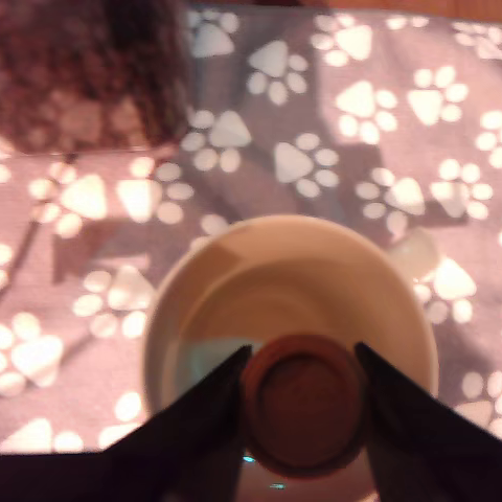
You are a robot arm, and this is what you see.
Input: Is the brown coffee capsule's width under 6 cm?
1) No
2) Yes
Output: 2
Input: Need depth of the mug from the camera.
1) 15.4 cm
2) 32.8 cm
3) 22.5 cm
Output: 1
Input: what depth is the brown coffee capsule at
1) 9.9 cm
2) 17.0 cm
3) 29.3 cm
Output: 1
